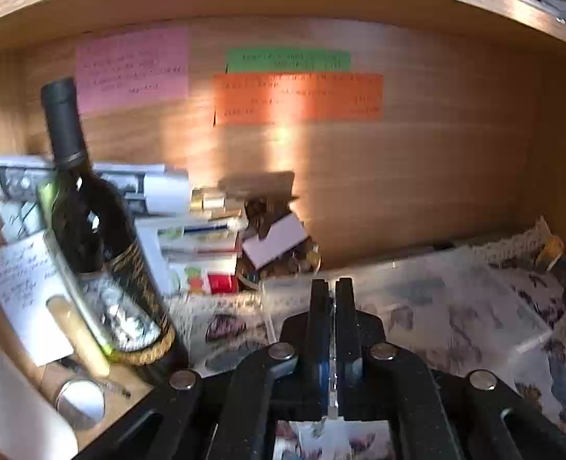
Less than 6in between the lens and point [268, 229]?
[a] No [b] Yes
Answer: a
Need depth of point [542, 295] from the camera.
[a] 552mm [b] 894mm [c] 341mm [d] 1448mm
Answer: c
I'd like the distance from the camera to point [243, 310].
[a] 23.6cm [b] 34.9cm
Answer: b
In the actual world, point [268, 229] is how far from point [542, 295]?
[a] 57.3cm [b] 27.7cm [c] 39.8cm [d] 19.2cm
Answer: c
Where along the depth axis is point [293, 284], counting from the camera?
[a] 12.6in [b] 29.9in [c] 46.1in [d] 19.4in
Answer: a
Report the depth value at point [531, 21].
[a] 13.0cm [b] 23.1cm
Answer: a
